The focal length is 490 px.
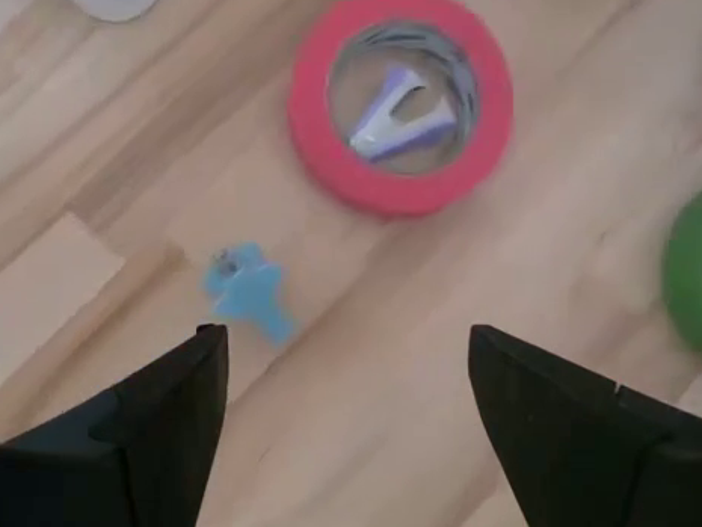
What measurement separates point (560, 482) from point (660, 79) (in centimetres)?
31.8

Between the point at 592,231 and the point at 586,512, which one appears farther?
the point at 592,231

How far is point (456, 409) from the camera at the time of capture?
0.28m

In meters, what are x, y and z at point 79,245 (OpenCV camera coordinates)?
(-0.145, -0.010, 0.248)

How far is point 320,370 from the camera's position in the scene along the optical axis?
0.879ft

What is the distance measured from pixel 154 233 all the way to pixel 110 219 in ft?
0.08

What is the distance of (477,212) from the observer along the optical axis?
288mm

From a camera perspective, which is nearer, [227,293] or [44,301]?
[227,293]

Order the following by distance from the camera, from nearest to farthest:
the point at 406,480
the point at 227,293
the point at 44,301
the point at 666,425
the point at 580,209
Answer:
the point at 666,425 < the point at 227,293 < the point at 44,301 < the point at 406,480 < the point at 580,209

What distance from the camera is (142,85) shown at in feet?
0.85

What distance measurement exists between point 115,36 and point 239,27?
68 mm

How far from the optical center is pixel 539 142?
0.975ft

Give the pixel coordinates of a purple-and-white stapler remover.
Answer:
(379, 130)

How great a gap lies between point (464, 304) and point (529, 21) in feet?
0.57

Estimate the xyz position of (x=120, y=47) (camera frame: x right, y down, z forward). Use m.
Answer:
(-0.127, -0.119, 0.257)

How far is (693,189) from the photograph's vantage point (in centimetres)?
31.3

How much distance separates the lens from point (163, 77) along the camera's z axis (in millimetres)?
261

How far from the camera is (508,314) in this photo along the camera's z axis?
0.29 m
